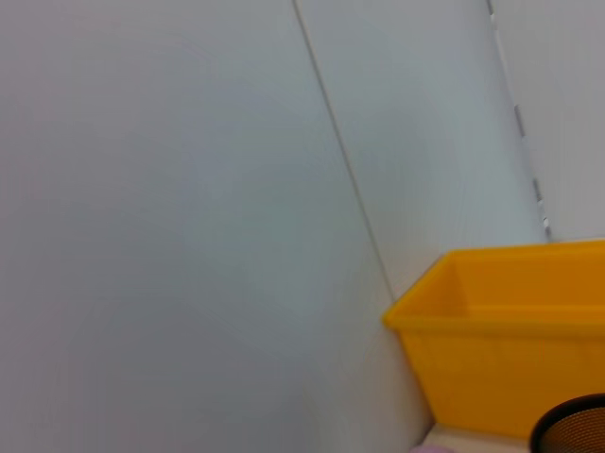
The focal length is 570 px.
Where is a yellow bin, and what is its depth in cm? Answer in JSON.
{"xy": [501, 326], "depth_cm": 42.4}
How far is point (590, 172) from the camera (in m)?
0.76
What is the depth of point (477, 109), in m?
0.69
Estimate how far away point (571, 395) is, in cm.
41.9
